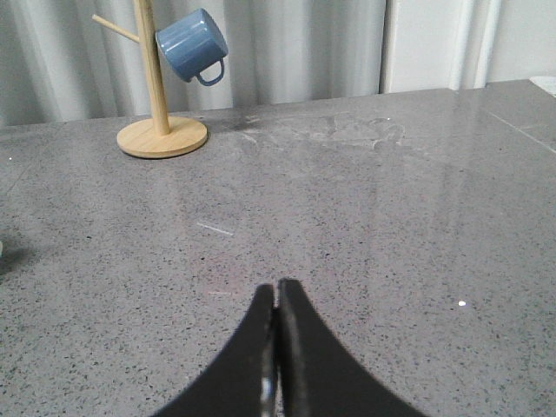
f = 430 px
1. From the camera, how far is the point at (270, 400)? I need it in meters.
0.064 m from the camera.
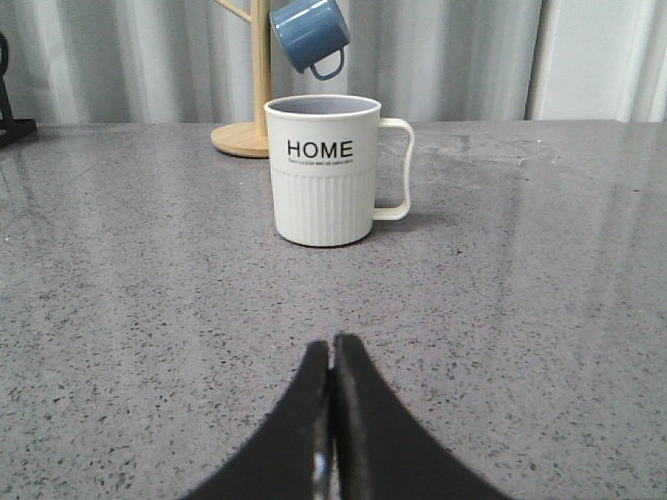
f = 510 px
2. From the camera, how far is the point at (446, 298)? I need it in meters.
0.310 m from the camera.
